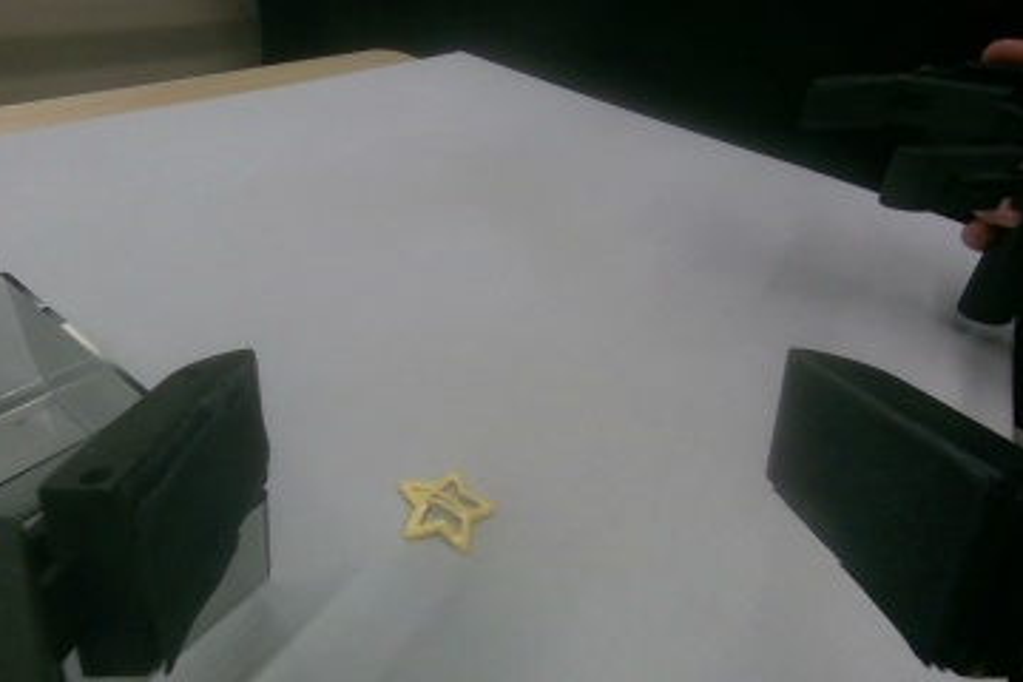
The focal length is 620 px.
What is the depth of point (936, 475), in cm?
6.5
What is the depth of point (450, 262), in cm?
30.8
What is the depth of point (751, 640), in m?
0.17
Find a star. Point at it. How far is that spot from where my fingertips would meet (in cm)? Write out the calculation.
Where the fingertips would meet: at (507, 382), depth ≈ 11.4 cm
Star: at (444, 510), depth ≈ 19.3 cm
Ahead = object depth - fingertip depth = 19.3 - 11.4 = 7.9 cm
Right of the fingertips ≈ -1.3 cm
Down from the fingertips ≈ 4.5 cm
Total distance = √(ahead² + right² + down²) = √(7.9² + (-1.3)² + 4.5²) = 9.2 cm
